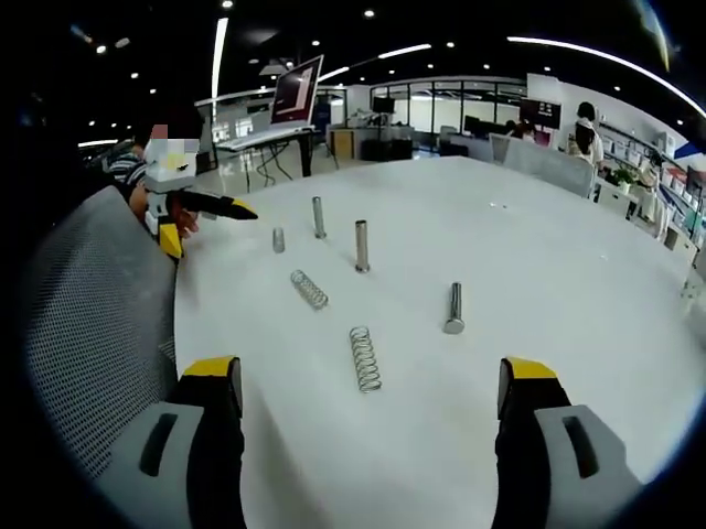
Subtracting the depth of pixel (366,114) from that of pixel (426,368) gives -449.6 centimeters.
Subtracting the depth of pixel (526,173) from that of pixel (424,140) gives 386.2 centimeters.
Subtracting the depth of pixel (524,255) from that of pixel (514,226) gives 7.9 centimeters.
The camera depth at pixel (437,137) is 446.6 centimeters.
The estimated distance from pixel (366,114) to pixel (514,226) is 544.0 centimeters.
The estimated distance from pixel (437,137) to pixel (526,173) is 438.4 centimeters.
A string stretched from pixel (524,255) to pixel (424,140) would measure 535.1 centimeters.
